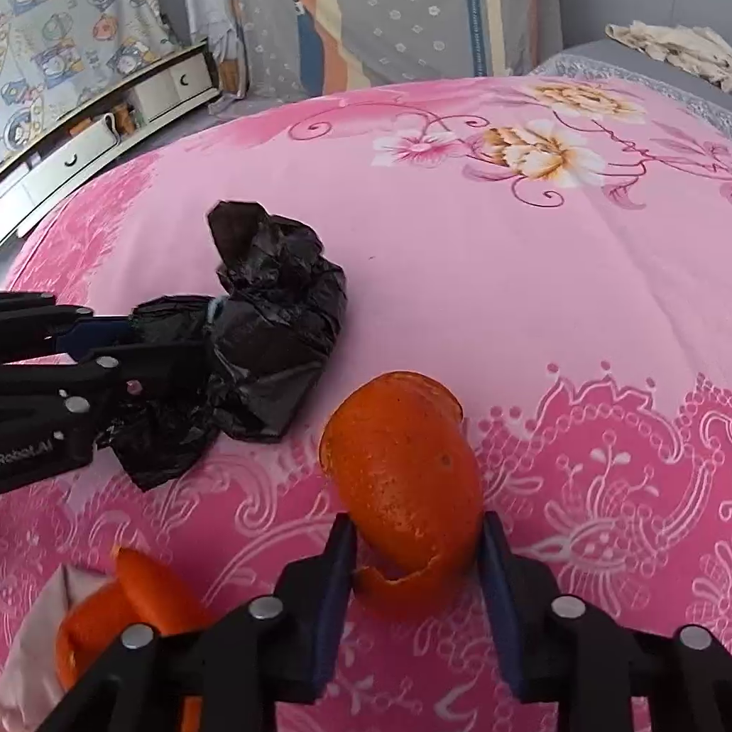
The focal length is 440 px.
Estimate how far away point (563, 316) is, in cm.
16.4
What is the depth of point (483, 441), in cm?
14.1
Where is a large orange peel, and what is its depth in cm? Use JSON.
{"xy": [405, 477], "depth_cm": 10.6}
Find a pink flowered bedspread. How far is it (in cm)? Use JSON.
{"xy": [631, 306], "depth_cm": 16.5}
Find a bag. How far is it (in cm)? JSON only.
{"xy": [275, 321], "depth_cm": 13.8}
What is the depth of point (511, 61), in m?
1.191
